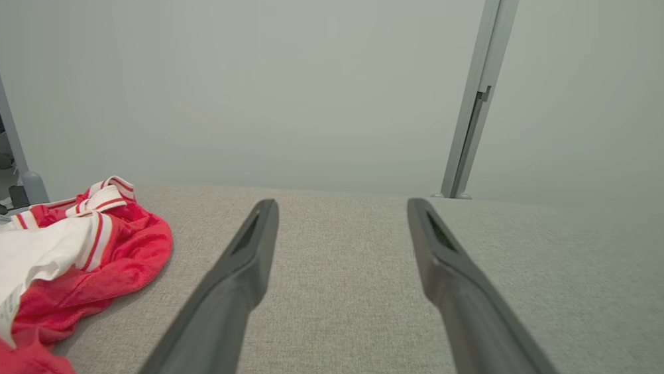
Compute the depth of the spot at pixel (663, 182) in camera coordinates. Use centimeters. The spot at pixel (663, 182) sits about 77.0 cm away.
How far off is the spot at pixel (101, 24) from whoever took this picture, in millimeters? Estimated at 629 mm.
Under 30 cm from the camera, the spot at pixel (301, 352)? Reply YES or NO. YES
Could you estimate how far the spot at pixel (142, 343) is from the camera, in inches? That's 9.2 in.
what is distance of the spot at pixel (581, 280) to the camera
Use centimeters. Close to 30.7 cm.
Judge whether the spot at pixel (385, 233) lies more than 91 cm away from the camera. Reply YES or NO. NO
